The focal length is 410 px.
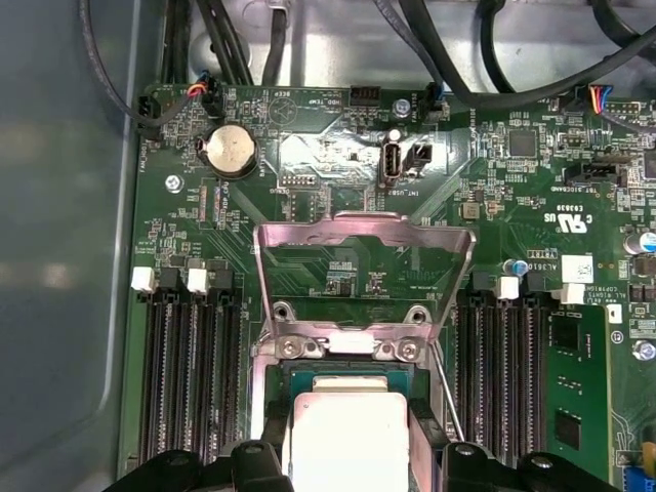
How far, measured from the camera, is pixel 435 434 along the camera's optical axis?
0.409 feet

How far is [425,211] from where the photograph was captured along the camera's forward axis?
0.557 feet

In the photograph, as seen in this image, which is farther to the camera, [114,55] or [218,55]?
[218,55]

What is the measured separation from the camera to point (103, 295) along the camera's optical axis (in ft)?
0.50

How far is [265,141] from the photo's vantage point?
17.2cm

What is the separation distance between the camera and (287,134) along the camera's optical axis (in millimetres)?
172

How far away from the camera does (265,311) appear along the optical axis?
0.17 meters

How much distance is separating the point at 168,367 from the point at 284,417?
0.05 m

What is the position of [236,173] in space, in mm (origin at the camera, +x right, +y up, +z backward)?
(-37, 31, -166)

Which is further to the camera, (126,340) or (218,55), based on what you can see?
(218,55)

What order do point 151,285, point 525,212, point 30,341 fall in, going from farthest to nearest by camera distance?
1. point 525,212
2. point 151,285
3. point 30,341

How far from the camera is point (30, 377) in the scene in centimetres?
11.5

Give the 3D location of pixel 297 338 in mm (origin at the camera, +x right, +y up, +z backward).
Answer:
(-11, -35, -159)

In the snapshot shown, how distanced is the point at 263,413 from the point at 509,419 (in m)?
0.10

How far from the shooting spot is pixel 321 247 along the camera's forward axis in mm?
167

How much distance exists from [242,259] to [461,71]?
5.24 inches

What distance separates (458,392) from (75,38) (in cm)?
18.6
